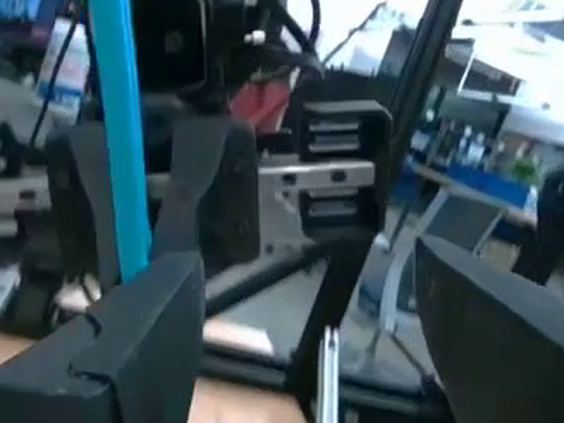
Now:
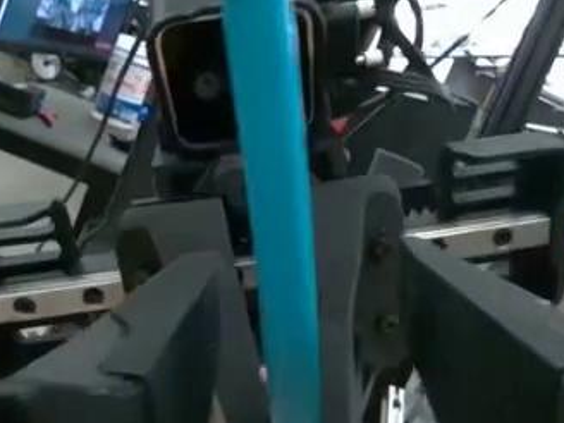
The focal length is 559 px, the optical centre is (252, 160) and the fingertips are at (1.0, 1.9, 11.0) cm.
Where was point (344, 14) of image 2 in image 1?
[233, 1]
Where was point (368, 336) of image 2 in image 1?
[231, 238]
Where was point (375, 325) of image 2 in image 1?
[235, 229]
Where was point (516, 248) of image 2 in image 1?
[350, 186]
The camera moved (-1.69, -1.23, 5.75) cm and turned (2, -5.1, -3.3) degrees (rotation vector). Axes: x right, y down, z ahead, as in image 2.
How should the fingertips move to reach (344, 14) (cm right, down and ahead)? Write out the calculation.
Match in image 1: (233, 1)
Lens distortion: small
Without the rotation = (233, 1) rotated by (-2, 5.1, 3.3) degrees = (291, 22)
Parallax in x = 291 − 344 = -53 px
Pixels from centre = 291 − 252 = 39 px
Depth = (focal length × move right − pixels from centre × move ahead) / parallax = (559 × (-1.69) − 39 × 5.75) / (-53) = (-944.71 − 224.25) / (-53) = -1168.96 / (-53) = 22.1 cm
Right of the camera = (x − centre x) × depth / focal length = (344 − 252) × 22.1 / 559 = 3.6 cm
Down from the camera = (y − centre y) × depth / focal length = (14 − 160) × 22.1 / 559 = -5.8 cm
Offset = (right, down, depth) − fingertips = (3.6, -5.8, 22.1) − (1.0, 1.9, 11.0) = (2.6, -7.7, 11.1) cm
If I closed now, would that point be between the fingertips? no
